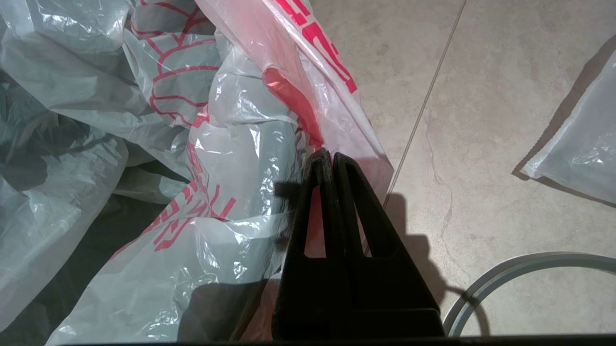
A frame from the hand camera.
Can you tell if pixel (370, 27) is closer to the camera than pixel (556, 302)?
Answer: no
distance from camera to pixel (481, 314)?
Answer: 312mm
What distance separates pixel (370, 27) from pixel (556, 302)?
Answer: 369mm
